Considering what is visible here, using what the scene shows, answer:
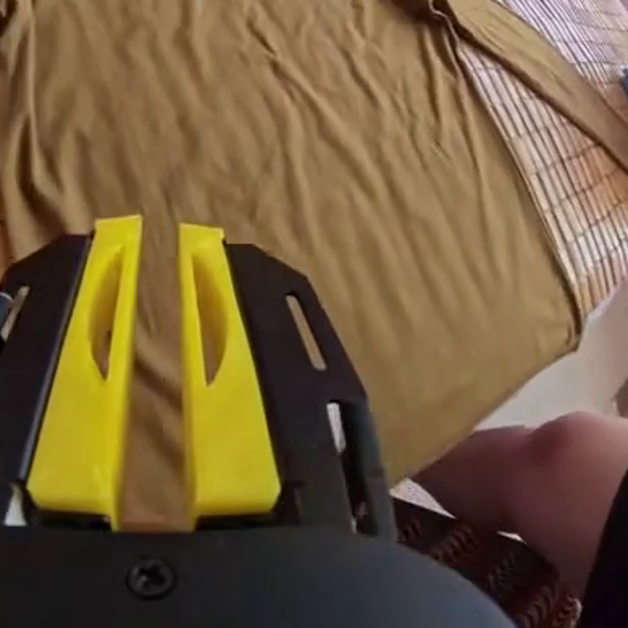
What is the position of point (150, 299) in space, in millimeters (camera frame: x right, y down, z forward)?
(-111, -8, 300)

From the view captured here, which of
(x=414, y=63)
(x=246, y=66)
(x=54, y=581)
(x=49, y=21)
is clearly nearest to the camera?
(x=54, y=581)

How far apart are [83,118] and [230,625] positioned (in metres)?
0.34

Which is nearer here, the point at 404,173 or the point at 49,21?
the point at 49,21

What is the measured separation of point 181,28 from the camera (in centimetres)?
33.5

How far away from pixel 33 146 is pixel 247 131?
0.17 metres

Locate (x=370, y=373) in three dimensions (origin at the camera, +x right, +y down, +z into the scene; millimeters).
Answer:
(47, 49, 382)

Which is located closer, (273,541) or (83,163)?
(273,541)

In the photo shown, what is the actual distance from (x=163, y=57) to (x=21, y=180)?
163 mm

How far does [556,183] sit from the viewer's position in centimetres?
57.7

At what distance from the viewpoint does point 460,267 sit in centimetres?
44.9

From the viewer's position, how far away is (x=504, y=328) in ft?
1.55

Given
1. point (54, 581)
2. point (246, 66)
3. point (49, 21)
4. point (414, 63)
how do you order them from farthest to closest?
point (414, 63) > point (246, 66) > point (49, 21) > point (54, 581)

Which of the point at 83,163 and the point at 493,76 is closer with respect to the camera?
the point at 83,163

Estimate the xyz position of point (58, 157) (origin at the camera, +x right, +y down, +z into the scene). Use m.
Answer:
(-0.178, -0.109, 0.272)

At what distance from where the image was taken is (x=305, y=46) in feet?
1.31

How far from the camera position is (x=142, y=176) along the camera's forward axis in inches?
11.97

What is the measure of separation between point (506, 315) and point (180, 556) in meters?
0.47

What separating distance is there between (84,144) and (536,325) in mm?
490

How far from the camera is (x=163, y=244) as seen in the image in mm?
308

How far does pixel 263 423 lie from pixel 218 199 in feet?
0.93

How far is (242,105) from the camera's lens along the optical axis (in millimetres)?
354

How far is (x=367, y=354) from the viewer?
0.38m
